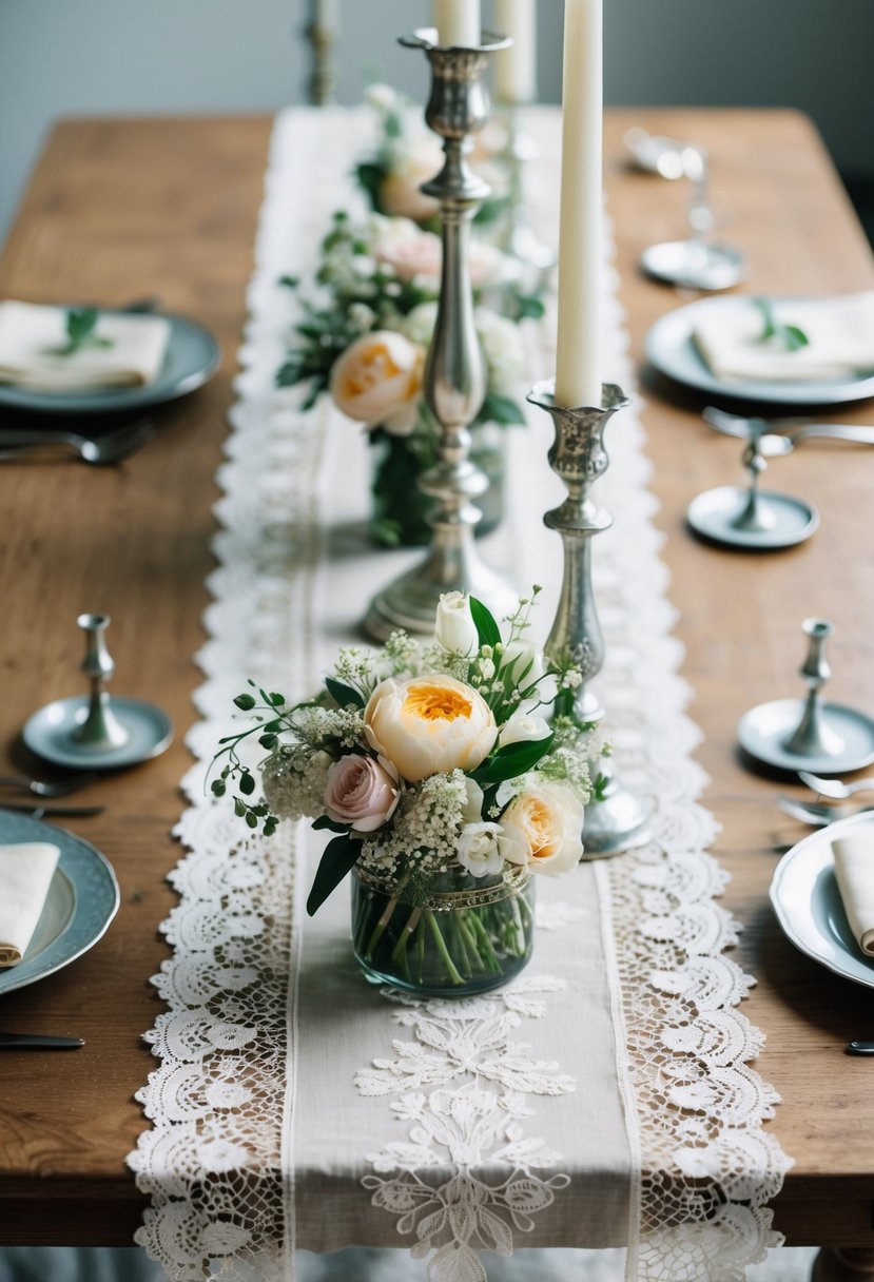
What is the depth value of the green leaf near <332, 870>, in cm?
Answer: The green leaf near <332, 870> lies at roughly 146 centimeters from the camera.
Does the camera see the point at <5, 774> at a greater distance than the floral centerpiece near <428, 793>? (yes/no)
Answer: yes
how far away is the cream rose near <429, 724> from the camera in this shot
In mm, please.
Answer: The distance between the lens and the cream rose near <429, 724> is 1421 millimeters.
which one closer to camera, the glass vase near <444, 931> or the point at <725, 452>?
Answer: Looking at the glass vase near <444, 931> and the point at <725, 452>, the camera sits closer to the glass vase near <444, 931>.
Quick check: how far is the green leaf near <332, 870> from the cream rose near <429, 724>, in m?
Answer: The distance from the green leaf near <332, 870> to the cream rose near <429, 724> is 0.11 meters.
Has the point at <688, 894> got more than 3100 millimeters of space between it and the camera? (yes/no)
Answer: no
